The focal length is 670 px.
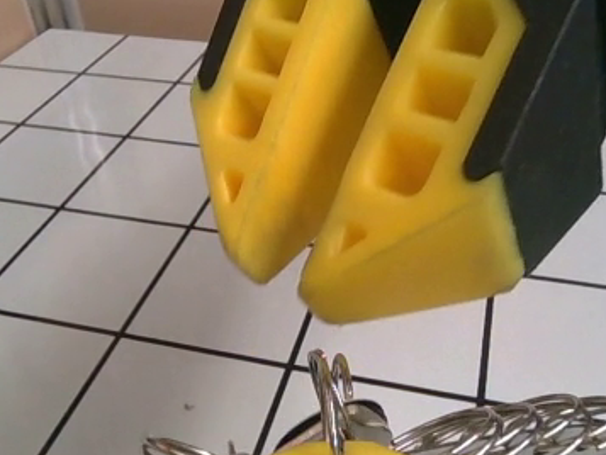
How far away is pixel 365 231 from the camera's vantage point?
110 millimetres

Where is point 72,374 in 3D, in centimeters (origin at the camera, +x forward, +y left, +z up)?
(36.2, 12.3, -7.8)

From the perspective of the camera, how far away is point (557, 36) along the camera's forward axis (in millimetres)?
97

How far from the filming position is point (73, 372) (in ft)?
1.189

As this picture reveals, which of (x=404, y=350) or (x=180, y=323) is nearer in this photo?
(x=404, y=350)

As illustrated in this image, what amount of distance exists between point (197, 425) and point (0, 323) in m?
0.144

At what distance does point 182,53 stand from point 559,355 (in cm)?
48.8

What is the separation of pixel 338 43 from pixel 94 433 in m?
0.267

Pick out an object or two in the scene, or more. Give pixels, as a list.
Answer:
- band (588, 442)

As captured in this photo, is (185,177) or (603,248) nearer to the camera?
(603,248)

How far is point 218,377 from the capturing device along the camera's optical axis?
0.355 m

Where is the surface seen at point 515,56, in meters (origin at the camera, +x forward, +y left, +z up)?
(0.100, -0.032, 0.026)

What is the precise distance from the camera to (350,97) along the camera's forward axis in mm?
138

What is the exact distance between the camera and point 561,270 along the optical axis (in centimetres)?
40.5

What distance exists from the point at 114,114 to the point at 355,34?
49.2cm

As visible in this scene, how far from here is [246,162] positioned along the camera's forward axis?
0.413ft

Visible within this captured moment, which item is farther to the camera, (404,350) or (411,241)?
(404,350)

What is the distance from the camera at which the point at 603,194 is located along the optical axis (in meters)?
0.465
